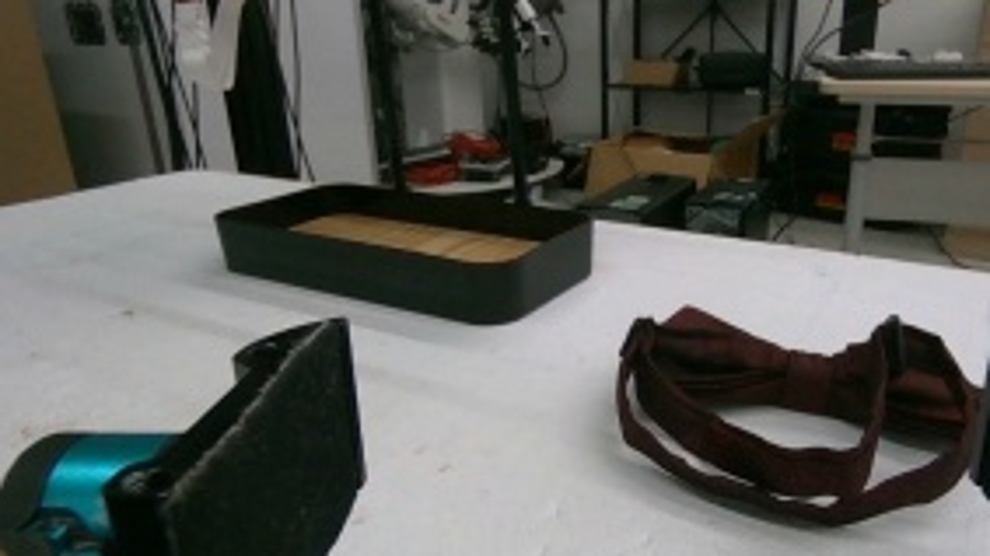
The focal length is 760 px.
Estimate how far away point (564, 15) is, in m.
3.360
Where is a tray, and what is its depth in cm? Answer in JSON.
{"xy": [446, 274], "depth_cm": 34.5}
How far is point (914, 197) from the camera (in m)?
1.814
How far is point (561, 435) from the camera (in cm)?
25.8
